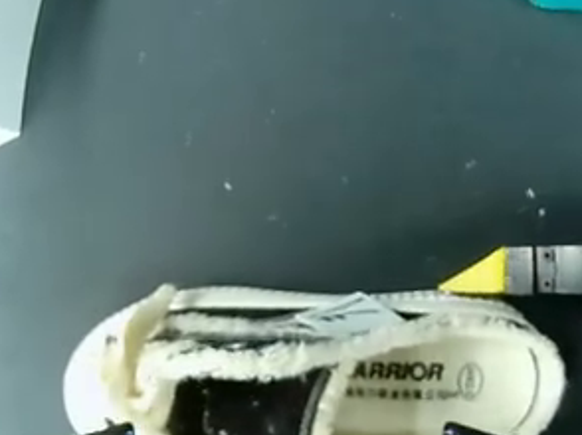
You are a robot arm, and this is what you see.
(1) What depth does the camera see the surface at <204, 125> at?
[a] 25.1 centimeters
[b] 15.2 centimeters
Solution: a
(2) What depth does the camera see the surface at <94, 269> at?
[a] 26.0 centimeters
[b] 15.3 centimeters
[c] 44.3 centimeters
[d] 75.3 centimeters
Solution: a
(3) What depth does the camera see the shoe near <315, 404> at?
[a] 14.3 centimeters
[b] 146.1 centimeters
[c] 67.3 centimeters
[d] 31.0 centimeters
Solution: a
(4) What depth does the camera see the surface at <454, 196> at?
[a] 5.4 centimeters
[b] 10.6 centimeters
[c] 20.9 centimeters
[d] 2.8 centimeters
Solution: c
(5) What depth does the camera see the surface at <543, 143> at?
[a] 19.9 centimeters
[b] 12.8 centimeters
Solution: a
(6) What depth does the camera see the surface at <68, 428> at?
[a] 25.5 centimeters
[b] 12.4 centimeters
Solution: a
